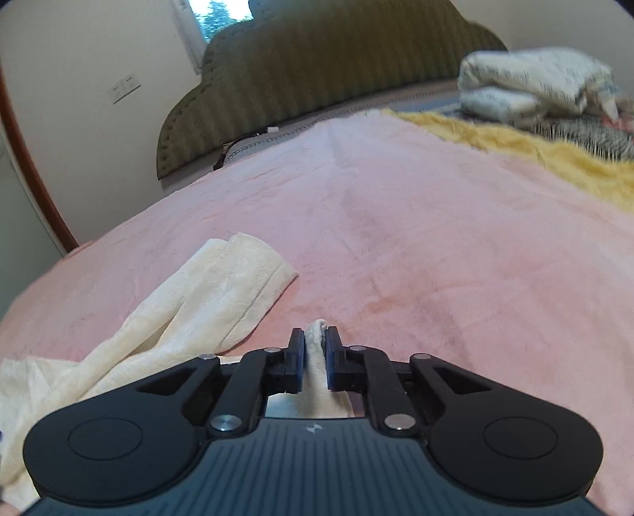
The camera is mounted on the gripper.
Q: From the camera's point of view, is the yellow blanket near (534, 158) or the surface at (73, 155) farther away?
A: The surface at (73, 155)
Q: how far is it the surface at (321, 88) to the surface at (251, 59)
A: 34.4 cm
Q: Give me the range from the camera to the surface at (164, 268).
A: 34.2 cm
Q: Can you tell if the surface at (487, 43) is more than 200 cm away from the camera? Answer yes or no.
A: No
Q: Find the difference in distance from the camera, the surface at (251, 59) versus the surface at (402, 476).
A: 100.1 cm
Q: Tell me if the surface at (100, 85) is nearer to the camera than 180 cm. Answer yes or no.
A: Yes
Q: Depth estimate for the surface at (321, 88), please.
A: 116.0 cm
